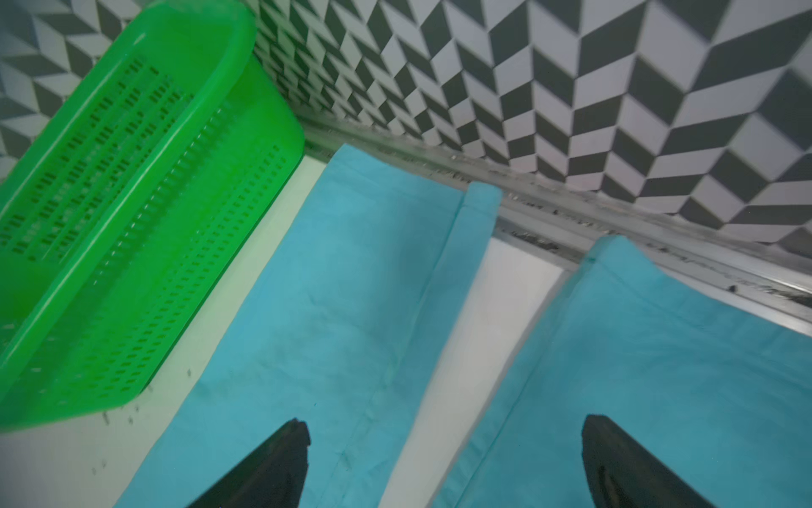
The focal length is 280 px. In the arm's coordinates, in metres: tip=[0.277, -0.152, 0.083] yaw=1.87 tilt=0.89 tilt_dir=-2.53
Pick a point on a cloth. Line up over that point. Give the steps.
Cloth: pixel (334, 341)
Where the gripper would land: (480, 407)
Gap right in the image ≈ -0.104 m
Gap up in the image ≈ 0.037 m
Image right, in the arm's axes = (cos(yaw), sin(yaw)) = (cos(1.87), sin(1.87)) = (-0.295, 0.956)
Image up, in the arm's axes = (-sin(yaw), cos(yaw)) = (-0.956, -0.295)
Move = gap right * image right + gap up * image up = -0.104 * (-0.295, 0.956) + 0.037 * (-0.956, -0.295) = (-0.005, -0.110) m
New position = tip + move = (0.277, -0.152) + (-0.005, -0.110) = (0.272, -0.262) m
Distance to move = sqrt((-0.005)^2 + (-0.110)^2) = 0.110 m
Already lined up (within 0.02 m)? 0.110 >= 0.02, so no
